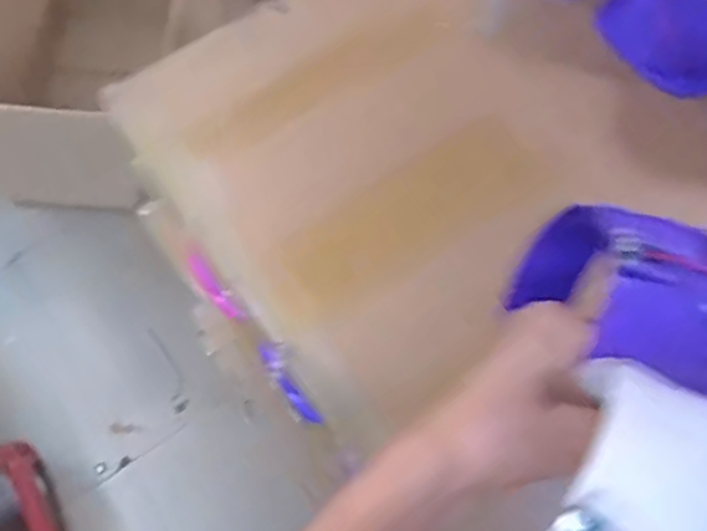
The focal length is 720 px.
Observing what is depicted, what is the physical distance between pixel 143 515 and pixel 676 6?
3.938 ft

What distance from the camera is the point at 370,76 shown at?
73.4cm

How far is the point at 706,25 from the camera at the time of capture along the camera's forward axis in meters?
0.63

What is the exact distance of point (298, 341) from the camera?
58.0 centimetres

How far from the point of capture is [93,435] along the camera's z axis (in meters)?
1.36

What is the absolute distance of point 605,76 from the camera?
67.4cm

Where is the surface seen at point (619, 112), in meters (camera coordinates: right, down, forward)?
(0.249, -0.144, 0.672)

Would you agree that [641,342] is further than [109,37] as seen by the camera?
No

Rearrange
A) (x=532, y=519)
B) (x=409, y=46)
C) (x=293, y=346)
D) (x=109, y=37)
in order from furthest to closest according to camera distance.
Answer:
(x=109, y=37)
(x=409, y=46)
(x=293, y=346)
(x=532, y=519)

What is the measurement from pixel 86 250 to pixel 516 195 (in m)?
1.09

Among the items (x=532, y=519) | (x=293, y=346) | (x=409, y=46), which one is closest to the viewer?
(x=532, y=519)

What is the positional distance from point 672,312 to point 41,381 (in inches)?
51.52

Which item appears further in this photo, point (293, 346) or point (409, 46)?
point (409, 46)

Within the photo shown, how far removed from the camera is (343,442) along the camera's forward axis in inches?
22.65

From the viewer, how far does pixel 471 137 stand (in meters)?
0.67

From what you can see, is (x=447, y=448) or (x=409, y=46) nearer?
(x=447, y=448)

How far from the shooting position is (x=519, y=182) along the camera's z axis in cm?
62.3

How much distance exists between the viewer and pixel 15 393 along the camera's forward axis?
1.38 m

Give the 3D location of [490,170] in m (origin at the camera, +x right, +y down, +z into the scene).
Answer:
(0.122, -0.086, 0.644)

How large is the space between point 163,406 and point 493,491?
3.922ft

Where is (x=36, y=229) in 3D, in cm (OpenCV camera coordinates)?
(-65.1, -7.5, 145.0)

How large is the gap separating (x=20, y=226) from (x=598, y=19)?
1195mm

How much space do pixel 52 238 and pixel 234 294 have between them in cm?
100.4
